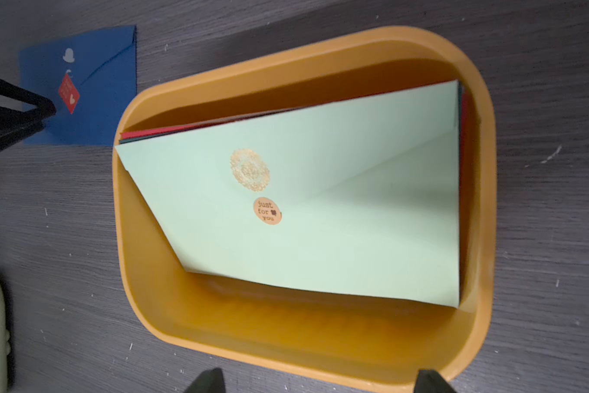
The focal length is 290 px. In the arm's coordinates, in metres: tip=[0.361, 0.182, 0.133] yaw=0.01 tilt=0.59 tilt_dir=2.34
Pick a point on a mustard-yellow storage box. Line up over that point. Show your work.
Mustard-yellow storage box: pixel (307, 328)
Going straight down, the gripper lands at: (391, 301)
Error right in the picture ≈ -0.055 m
Error up in the picture ≈ -0.024 m
Picture right, in the arm's axes = (cos(yaw), sin(yaw)) = (cos(0.01), sin(0.01)) = (1.000, 0.010)
Picture up, in the arm's axes = (-sin(yaw), cos(yaw)) = (-0.010, 1.000)
Move = error right * picture right + error up * picture up = -0.055 * (1.000, 0.010) + (-0.024) * (-0.010, 1.000) = (-0.055, -0.025) m
Goal = tip + move = (0.361, 0.182) + (-0.055, -0.025) = (0.306, 0.157) m
Distance to move = sqrt((-0.055)^2 + (-0.025)^2) = 0.060 m
Lined up before the move (within 0.02 m)? 0.060 >= 0.02, so no
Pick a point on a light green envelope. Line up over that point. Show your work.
Light green envelope: pixel (328, 234)
Going straight down, the gripper lands at: (391, 301)
Error right in the picture ≈ -0.035 m
Error up in the picture ≈ 0.036 m
Picture right, in the arm's axes = (cos(yaw), sin(yaw)) = (cos(0.01), sin(0.01)) = (1.000, 0.010)
Picture up, in the arm's axes = (-sin(yaw), cos(yaw)) = (-0.010, 1.000)
Move = error right * picture right + error up * picture up = -0.035 * (1.000, 0.010) + 0.036 * (-0.010, 1.000) = (-0.035, 0.036) m
Goal = tip + move = (0.361, 0.182) + (-0.035, 0.036) = (0.326, 0.218) m
Distance to move = sqrt((-0.035)^2 + 0.036^2) = 0.050 m
Lined up before the move (within 0.02 m)? 0.050 >= 0.02, so no
